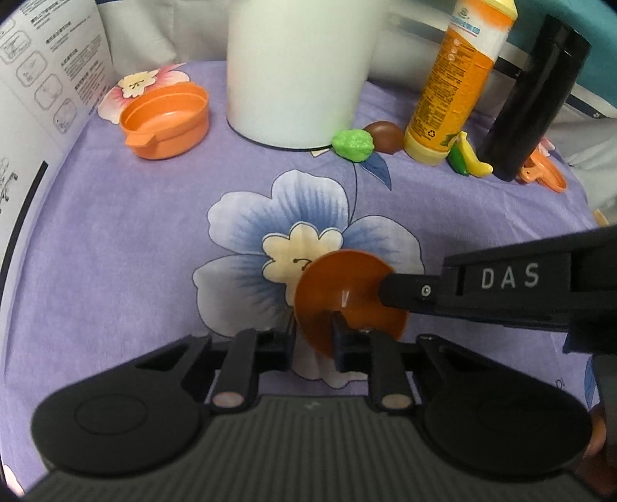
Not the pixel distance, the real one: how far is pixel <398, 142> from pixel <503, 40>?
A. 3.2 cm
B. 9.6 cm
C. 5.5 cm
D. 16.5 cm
D
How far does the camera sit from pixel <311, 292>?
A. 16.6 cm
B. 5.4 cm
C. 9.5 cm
A
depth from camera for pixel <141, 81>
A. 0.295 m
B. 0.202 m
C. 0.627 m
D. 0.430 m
A
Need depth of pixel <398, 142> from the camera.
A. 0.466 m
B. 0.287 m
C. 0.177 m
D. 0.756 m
B
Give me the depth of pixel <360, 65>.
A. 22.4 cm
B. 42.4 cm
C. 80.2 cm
A
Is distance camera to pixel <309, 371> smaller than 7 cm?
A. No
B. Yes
A
